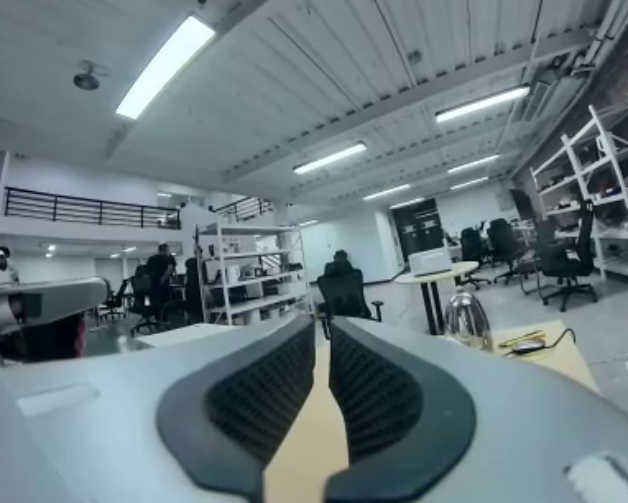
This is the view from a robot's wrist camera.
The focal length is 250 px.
**Guess how far point (x=385, y=46) is from the lens.
A. 1.14 m
B. 1.72 m**
B.

**Along the viewing direction, how far away is point (x=234, y=255)?
A. 5.62 m
B. 3.66 m**
B.

**I'd like the distance from the camera to point (x=541, y=117).
A. 9.32 m
B. 2.88 m
C. 5.18 m**
B.

**Could you estimate how far point (x=395, y=125) is from the camera?
A. 1.72 m
B. 0.90 m
C. 6.29 m
D. 3.29 m**
D.

**I want the one farther from the camera, point (x=485, y=170) or point (x=420, y=270).
A. point (x=485, y=170)
B. point (x=420, y=270)**
A.

**Compute the depth of point (x=423, y=96) in camera coordinates.
A. 3.42 m
B. 2.32 m
C. 1.57 m**
B.

